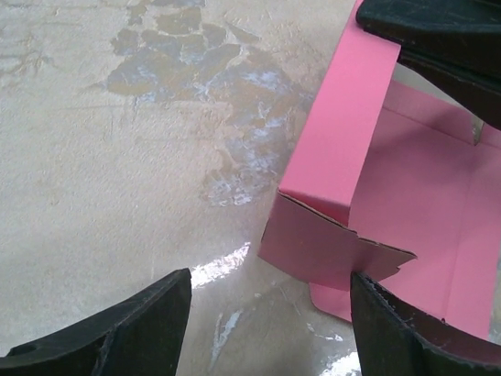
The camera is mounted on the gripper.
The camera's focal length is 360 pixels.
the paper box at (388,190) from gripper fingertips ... 4.1 in
